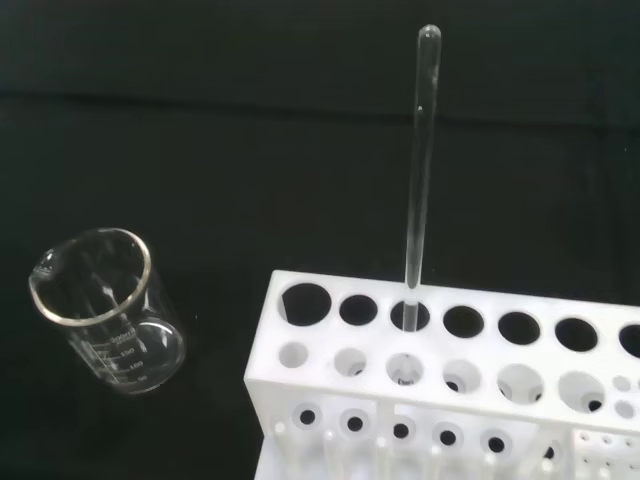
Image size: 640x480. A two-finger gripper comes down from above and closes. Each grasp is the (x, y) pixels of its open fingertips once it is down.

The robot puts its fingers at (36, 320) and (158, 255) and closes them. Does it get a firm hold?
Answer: Yes

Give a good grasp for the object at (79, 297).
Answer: [[36, 339], [172, 261]]

